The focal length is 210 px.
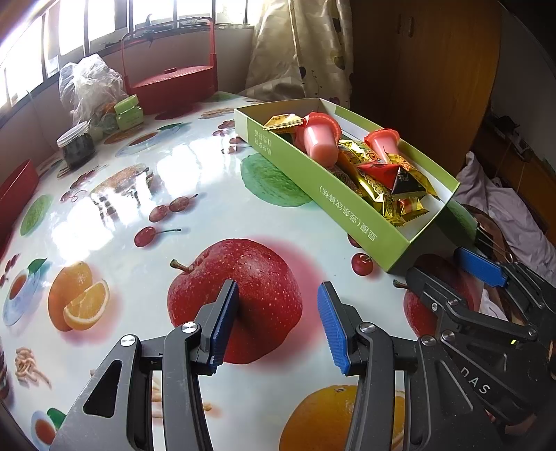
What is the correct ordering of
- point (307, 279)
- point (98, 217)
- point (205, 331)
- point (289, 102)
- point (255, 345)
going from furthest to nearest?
1. point (289, 102)
2. point (98, 217)
3. point (307, 279)
4. point (255, 345)
5. point (205, 331)

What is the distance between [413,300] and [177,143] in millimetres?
314

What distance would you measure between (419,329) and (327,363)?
0.07 metres

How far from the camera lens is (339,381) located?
0.308 ft

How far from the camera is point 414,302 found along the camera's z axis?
123 mm

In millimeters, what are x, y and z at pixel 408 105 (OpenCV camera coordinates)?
(543, -520, 630)

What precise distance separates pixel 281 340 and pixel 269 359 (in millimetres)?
13

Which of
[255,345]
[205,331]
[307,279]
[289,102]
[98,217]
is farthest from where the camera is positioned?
[289,102]

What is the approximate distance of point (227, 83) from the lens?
606 millimetres

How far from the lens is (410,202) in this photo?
0.524 feet

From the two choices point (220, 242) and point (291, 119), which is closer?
point (220, 242)

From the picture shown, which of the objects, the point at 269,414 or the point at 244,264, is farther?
the point at 244,264

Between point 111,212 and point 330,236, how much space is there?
8.16 inches

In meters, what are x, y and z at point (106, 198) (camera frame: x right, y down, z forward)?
(-0.186, -0.037, 0.178)

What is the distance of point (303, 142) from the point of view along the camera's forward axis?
19.3 centimetres

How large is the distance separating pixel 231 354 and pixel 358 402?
7.7 cm

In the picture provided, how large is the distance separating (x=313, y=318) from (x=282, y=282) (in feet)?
0.10

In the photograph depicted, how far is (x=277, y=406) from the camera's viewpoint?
0.278 ft

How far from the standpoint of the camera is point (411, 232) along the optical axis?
0.16 m

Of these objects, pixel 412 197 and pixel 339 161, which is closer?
pixel 412 197

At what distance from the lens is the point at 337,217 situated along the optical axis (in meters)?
0.16

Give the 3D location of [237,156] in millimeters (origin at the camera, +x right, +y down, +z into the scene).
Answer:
(-42, -84, 223)

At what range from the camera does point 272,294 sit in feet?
0.42
